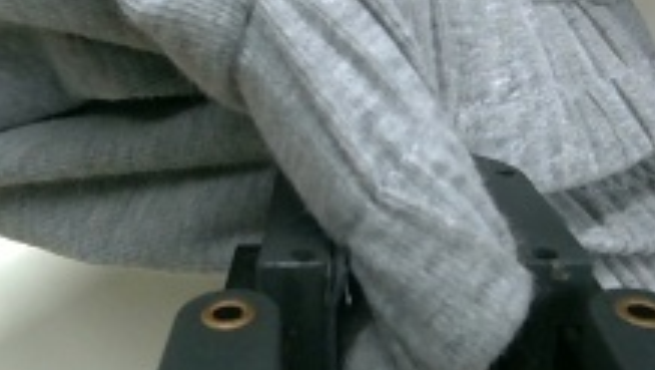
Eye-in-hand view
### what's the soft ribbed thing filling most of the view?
It looks like a knit garment.

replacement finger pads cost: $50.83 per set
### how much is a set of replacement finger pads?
$50.83

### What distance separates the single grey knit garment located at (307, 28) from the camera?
about 8.8 cm

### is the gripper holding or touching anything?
a fold of grey knit fabric

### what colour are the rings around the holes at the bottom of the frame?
They're a brassy gold colour.

